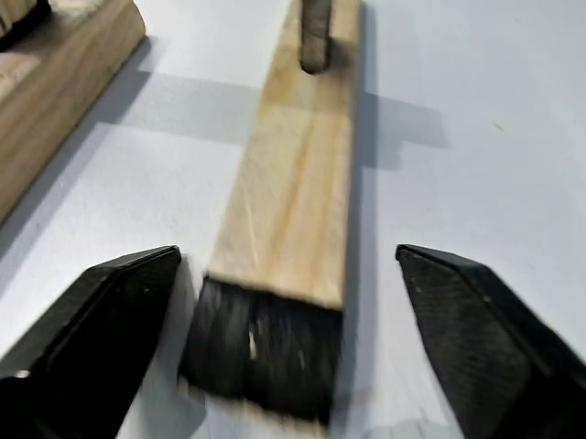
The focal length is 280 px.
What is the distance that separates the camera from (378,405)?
0.272 feet

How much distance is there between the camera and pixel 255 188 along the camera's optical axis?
0.322ft

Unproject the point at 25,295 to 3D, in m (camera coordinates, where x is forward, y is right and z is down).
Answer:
(0.094, -0.091, 0.020)

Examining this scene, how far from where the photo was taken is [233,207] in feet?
0.31

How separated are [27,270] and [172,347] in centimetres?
6.3

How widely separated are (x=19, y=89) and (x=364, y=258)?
0.15m

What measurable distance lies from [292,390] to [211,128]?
11.5cm

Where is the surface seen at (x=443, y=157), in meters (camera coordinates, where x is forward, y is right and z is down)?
(0.126, 0.069, -0.036)

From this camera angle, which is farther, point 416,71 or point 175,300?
point 416,71

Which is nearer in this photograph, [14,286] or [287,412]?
[287,412]

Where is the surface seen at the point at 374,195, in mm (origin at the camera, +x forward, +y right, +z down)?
(118, 35, -18)

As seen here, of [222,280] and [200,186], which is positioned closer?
[222,280]

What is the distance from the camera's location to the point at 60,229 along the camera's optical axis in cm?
10.6

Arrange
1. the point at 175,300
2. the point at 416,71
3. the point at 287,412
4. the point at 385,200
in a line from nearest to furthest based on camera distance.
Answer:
the point at 287,412 → the point at 175,300 → the point at 385,200 → the point at 416,71

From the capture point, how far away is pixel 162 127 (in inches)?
5.15

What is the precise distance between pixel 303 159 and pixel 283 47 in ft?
0.23

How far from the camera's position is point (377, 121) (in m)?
0.14

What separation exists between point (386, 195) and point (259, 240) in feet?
0.20

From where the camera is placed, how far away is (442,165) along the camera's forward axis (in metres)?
0.12

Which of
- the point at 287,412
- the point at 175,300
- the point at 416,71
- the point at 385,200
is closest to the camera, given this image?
the point at 287,412

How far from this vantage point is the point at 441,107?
0.14 metres

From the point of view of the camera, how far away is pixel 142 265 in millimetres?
82

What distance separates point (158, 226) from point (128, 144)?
47 millimetres
